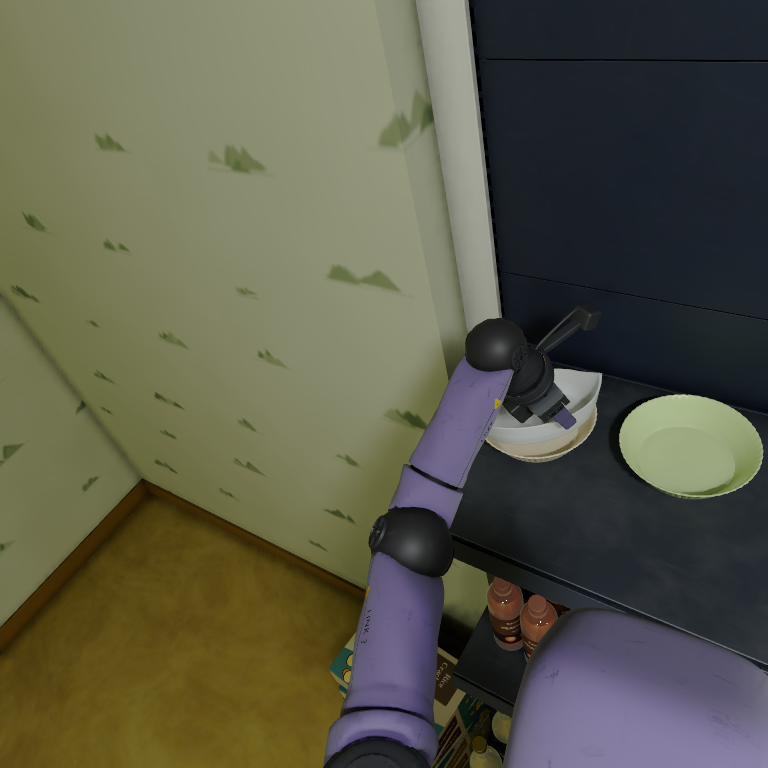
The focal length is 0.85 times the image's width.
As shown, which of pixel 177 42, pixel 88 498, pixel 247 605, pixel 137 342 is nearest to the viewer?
pixel 177 42

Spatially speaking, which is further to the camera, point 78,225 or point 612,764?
point 78,225

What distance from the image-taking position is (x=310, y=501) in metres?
1.792

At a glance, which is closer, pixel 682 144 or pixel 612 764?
pixel 612 764

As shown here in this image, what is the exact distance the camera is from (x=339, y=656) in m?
1.744

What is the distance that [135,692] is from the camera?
207.3 centimetres

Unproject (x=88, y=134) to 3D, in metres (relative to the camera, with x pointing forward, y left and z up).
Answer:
(1.137, 0.510, 0.430)

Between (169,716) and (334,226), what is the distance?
171.3cm

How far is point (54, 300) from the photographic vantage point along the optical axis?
1.775m

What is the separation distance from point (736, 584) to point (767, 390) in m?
0.271

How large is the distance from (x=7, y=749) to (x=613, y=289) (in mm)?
2243

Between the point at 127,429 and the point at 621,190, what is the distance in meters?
1.913

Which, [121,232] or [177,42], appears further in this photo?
[121,232]

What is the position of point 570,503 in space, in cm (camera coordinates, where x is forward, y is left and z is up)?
(85.1, -24.1, -15.4)

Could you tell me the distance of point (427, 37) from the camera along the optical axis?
761mm

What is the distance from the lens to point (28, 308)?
6.345 ft

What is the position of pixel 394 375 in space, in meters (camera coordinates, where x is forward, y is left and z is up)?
(1.147, -0.018, 0.015)

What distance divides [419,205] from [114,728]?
1.924 metres

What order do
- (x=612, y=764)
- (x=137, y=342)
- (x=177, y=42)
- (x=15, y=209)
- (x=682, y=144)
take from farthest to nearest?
(x=137, y=342)
(x=15, y=209)
(x=177, y=42)
(x=682, y=144)
(x=612, y=764)

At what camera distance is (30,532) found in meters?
2.259

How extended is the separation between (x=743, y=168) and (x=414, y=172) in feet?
1.207

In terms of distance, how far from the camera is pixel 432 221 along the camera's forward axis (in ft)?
2.950

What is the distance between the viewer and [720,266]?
777 millimetres
